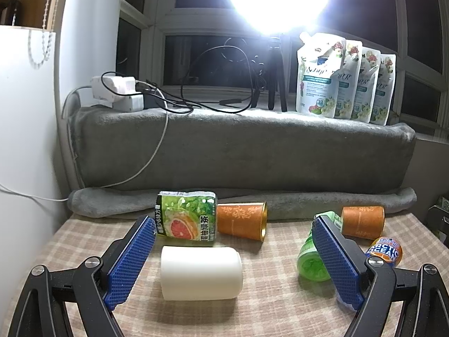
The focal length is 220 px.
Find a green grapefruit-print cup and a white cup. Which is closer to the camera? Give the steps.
Green grapefruit-print cup: at (186, 217), depth: about 31.8 cm
White cup: at (202, 272), depth: about 22.2 cm
Depths: 22.2 < 31.8
Closer to the camera: white cup
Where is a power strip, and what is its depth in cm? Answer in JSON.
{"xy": [128, 102], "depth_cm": 38.9}
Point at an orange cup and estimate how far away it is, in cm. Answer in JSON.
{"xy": [243, 221], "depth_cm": 34.5}
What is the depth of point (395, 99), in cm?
116.7
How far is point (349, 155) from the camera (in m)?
0.433
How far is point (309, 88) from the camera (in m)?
0.509
